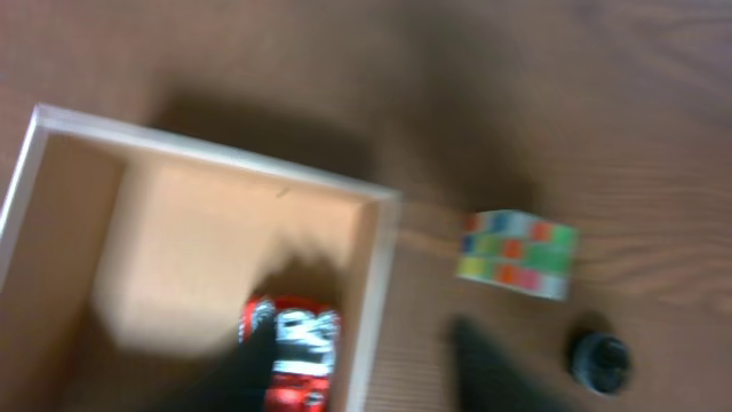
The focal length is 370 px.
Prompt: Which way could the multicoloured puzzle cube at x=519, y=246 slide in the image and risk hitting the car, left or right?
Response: left

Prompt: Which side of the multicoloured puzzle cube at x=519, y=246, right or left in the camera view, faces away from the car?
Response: right

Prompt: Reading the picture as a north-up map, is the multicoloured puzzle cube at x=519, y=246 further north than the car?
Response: yes

